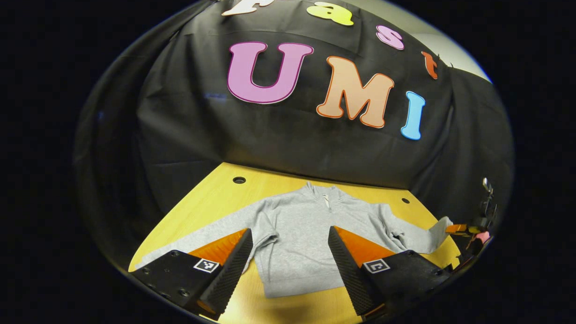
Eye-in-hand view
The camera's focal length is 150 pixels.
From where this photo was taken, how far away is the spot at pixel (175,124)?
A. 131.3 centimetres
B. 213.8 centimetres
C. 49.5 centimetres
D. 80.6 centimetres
C
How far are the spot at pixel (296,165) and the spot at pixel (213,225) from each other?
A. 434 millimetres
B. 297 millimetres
A
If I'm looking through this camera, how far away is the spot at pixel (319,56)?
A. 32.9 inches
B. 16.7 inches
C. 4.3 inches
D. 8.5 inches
B
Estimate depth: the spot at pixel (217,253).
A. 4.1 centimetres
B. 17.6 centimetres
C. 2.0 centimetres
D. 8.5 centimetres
D
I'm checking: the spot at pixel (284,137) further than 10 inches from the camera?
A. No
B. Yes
B
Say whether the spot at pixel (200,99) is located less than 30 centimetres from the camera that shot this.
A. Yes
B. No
B
